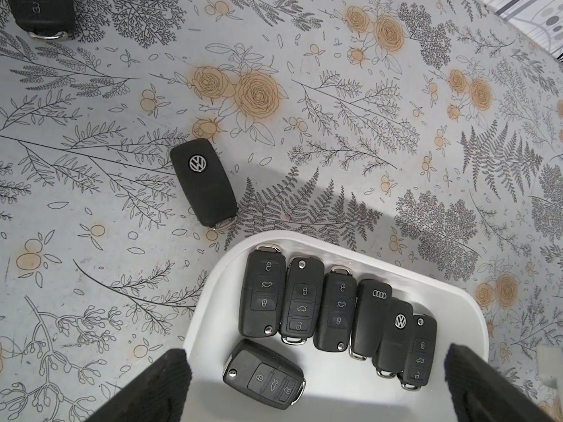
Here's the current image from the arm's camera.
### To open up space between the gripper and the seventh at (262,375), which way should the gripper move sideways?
Right

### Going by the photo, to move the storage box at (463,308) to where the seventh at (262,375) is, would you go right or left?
Left

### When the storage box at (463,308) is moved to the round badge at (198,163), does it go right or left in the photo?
Left

